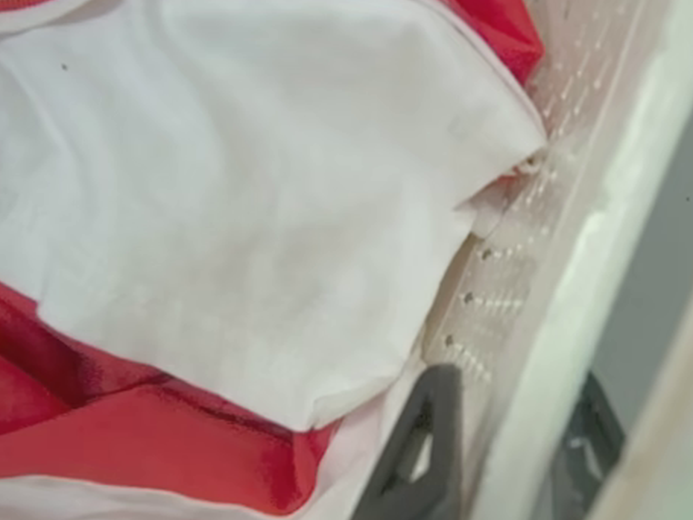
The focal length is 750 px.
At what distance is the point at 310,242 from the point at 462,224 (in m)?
0.044

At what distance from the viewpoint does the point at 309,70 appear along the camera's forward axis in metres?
0.210

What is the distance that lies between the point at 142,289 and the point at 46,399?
0.125 ft

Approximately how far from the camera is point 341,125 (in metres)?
0.211

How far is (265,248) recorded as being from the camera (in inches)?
7.92

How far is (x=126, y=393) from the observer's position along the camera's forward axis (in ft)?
0.670

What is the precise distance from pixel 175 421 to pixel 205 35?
0.330 ft

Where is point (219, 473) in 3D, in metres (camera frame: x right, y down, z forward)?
(-0.032, 0.054, 0.195)

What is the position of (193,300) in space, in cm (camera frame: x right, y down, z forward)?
(-3.7, 1.0, 19.8)

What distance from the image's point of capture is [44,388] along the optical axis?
0.203 meters

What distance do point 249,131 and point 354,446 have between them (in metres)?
0.086

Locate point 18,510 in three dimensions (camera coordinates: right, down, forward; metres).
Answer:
(-0.082, 0.063, 0.200)

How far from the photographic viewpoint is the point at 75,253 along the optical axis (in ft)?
0.657

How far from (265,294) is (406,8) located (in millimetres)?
82

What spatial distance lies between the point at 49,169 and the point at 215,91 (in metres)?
0.045

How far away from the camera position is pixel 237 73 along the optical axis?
21.0 centimetres

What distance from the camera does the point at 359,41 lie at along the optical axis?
207mm

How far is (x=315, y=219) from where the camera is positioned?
0.672 ft
